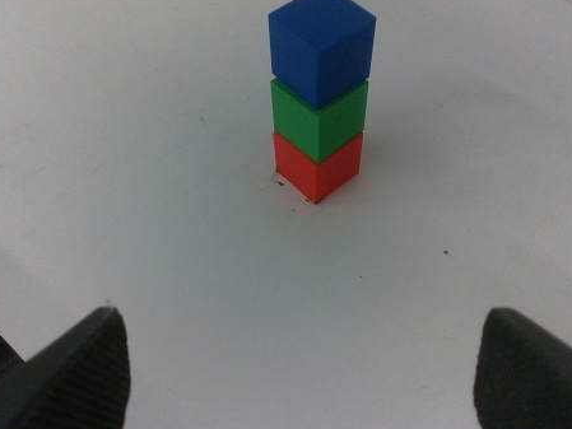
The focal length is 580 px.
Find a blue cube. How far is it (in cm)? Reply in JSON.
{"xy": [322, 27], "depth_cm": 35.5}
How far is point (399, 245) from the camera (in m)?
0.441
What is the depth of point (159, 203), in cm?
47.4
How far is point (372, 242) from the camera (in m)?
0.443
